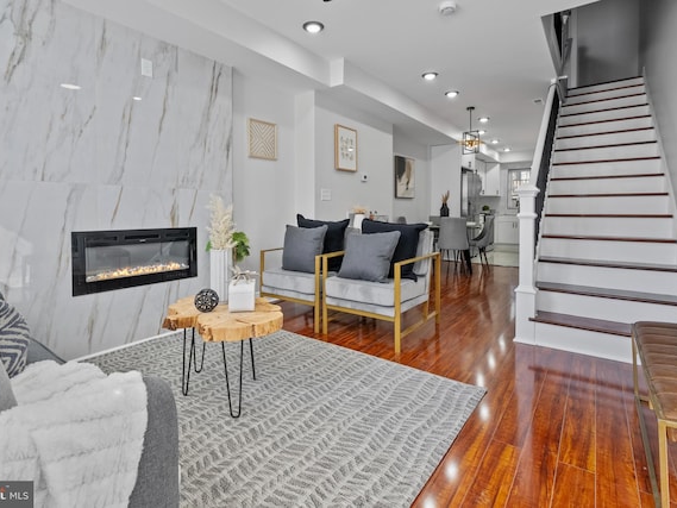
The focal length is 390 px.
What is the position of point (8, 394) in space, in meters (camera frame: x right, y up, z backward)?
(-0.69, -0.29, -0.80)

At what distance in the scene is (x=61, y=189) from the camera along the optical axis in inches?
106

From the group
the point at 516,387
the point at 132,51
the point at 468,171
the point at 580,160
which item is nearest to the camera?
the point at 516,387

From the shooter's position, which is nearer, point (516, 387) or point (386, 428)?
point (386, 428)

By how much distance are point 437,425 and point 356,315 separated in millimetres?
2053

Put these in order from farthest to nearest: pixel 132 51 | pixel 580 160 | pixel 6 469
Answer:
1. pixel 580 160
2. pixel 132 51
3. pixel 6 469

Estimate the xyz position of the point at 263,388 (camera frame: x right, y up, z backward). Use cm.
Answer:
(-45, -81, -234)

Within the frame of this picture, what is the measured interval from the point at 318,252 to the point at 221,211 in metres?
1.04

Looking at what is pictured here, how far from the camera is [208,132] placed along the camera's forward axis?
3.65m

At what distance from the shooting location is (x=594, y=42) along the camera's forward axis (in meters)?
7.00

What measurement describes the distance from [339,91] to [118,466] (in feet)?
14.9

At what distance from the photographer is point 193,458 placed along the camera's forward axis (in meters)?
1.66

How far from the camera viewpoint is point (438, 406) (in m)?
2.14

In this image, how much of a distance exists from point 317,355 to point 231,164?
2143 mm

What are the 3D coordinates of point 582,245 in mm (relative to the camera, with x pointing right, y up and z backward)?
(2230, 76, -3588)

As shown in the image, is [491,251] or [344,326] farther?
[491,251]

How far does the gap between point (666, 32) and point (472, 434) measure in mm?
4800

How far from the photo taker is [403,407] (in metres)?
2.13

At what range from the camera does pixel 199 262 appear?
3671 millimetres

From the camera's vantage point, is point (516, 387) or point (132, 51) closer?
point (516, 387)

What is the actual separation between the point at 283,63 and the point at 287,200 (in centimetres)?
153

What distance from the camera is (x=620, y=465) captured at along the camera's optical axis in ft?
5.48

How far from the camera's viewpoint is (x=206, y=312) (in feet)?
6.96
